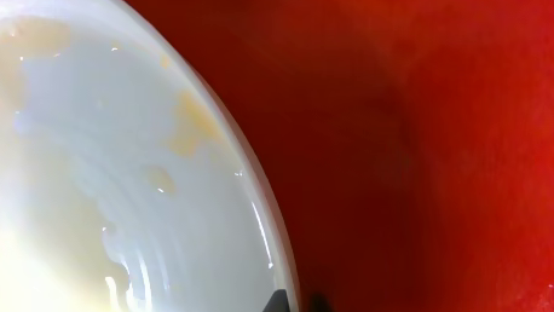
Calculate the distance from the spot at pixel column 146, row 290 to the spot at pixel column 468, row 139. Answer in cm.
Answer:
Roughly 10.3 cm.
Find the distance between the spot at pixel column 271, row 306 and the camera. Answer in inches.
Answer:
Depth: 3.2 in.
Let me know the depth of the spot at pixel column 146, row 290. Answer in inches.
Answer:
The camera is 4.9 in from the spot at pixel column 146, row 290.
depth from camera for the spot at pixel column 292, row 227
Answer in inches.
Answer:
Somewhere near 4.1 in.
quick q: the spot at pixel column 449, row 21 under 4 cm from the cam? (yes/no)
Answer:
no
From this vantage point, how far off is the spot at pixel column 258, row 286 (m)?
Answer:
Close to 0.107 m.
